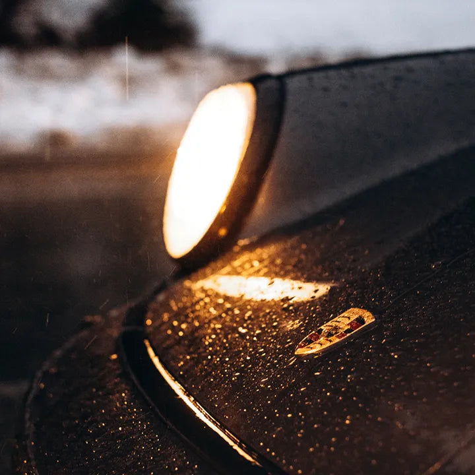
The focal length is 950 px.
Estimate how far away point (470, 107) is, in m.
0.858
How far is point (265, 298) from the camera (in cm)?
73.4
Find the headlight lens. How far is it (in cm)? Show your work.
Position in the image: (207, 164)
Endpoints: (171, 255), (239, 84)
Size in the image = √((239 − 171)² + (255 − 84)²) = 184 px
Real size ≈ 16.5 cm
Depth = focal length × real size ÷ size in the image = 950 × 16.5 ÷ 184 = 85.2 cm
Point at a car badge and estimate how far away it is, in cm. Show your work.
Position in the image: (335, 332)
Endpoints: (295, 353), (370, 313)
Size in the image = √((370 − 295)² + (353 − 313)²) = 85 px
Real size ≈ 5.9 cm
Depth = focal length × real size ÷ size in the image = 950 × 5.9 ÷ 85 = 65.9 cm
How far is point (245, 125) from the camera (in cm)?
80.8
